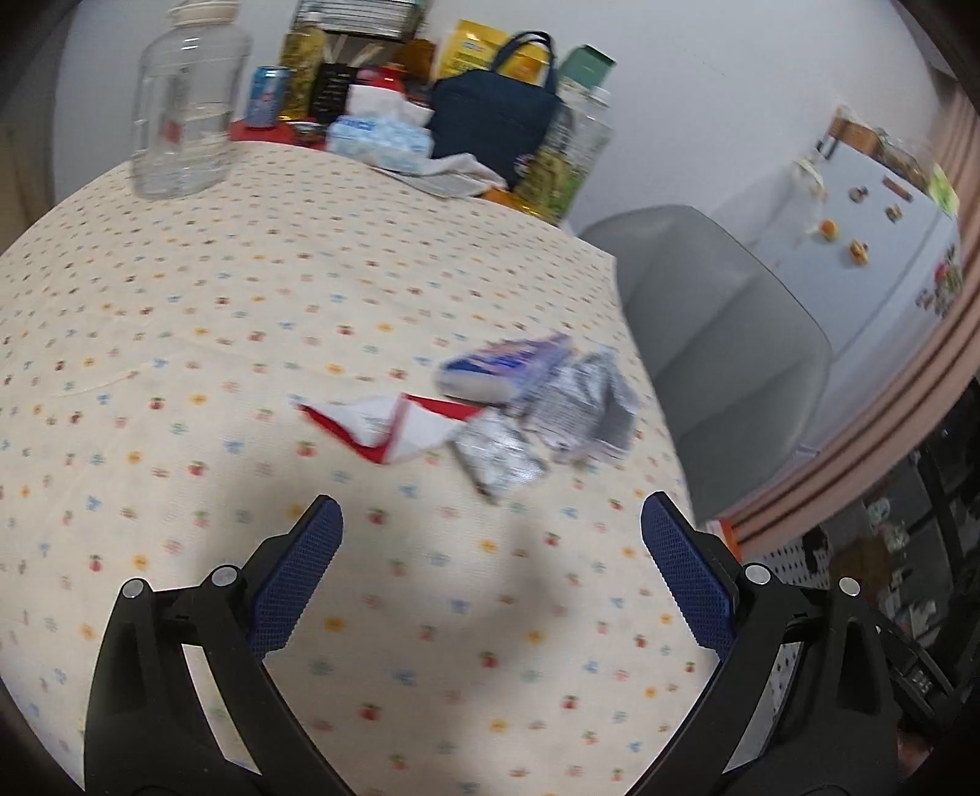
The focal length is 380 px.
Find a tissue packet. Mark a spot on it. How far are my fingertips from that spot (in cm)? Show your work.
Where the fingertips would meet: pixel (489, 490), depth ≈ 13.1 cm
Tissue packet: pixel (501, 371), depth ≈ 18.9 cm
Forward = object depth - fingertip depth = 18.9 - 13.1 = 5.8 cm
Right of the fingertips ≈ 0.6 cm
Down from the fingertips ≈ -4.5 cm
Straight-line distance = sqrt(forward^2 + right^2 + down^2) = sqrt(5.8^2 + 0.6^2 + (-4.5)^2) = 7.4 cm
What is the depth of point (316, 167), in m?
0.35
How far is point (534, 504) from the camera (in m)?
0.19
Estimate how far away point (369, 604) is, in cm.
12.8
